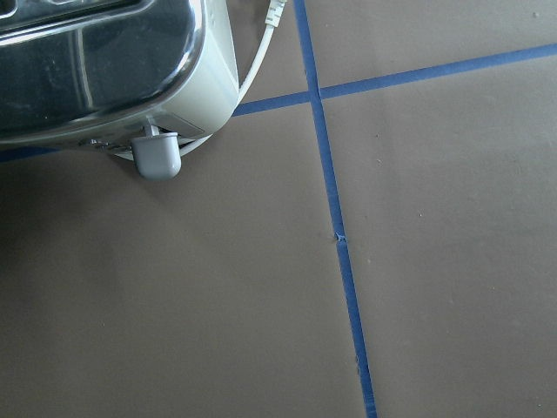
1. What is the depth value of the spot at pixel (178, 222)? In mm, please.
377 mm
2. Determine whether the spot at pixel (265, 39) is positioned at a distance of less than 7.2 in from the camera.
No
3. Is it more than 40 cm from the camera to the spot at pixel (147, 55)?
No
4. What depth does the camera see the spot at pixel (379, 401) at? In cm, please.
39.0 cm
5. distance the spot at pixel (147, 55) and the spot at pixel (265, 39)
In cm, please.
19.1 cm
